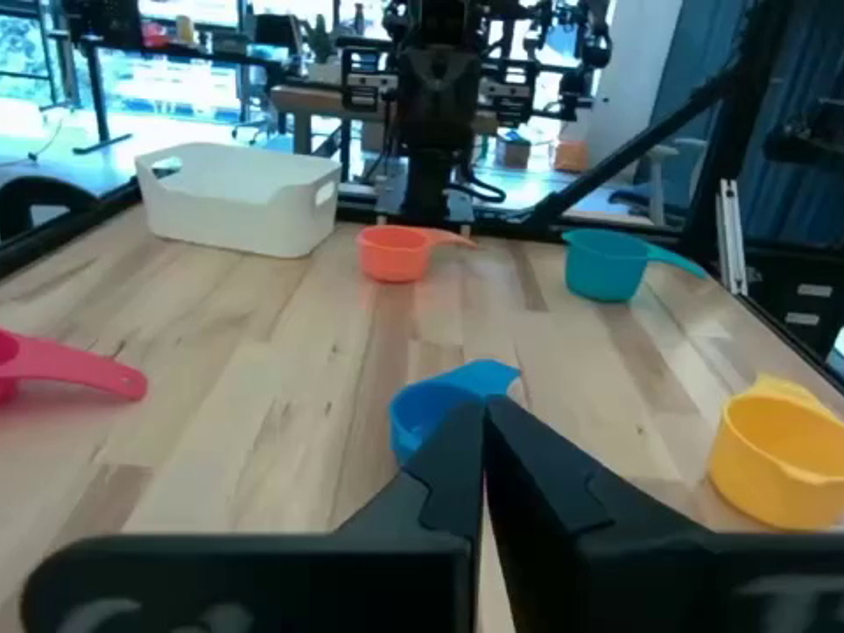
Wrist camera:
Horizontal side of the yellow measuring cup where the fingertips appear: left
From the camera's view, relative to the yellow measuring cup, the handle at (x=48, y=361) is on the left.
